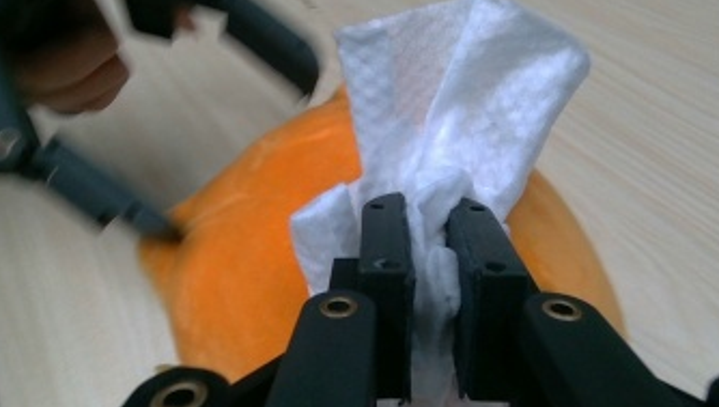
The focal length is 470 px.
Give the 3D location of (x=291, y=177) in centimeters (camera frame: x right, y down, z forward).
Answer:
(-1.7, -0.7, 11.8)

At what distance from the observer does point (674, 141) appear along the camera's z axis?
0.801 ft

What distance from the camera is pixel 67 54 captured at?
181 mm

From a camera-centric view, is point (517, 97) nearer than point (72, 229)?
Yes

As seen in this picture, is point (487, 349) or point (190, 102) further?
point (190, 102)

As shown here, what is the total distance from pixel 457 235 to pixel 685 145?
22.3cm

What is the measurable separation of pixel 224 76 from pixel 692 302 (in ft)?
0.96

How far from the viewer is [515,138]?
0.10m

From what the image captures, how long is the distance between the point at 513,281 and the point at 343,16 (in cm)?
32.3

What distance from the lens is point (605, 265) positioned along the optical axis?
0.20 meters

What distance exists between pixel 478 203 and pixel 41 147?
115mm

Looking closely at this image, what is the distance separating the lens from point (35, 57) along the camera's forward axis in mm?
176

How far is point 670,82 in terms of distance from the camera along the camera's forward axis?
273mm

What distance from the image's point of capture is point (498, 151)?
0.11 metres

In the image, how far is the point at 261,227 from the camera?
0.360 ft

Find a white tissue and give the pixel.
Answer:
(459, 91)

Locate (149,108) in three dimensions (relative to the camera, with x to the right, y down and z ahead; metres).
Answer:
(-0.135, -0.061, 0.305)

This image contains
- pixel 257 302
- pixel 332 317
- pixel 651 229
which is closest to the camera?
pixel 332 317
